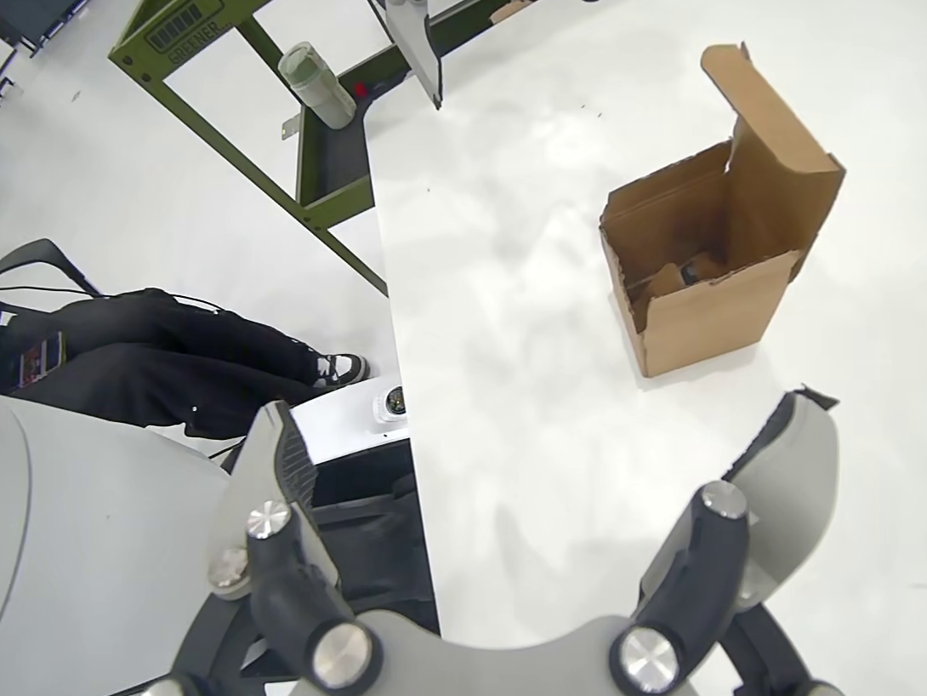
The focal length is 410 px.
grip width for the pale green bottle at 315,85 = 0.082 m
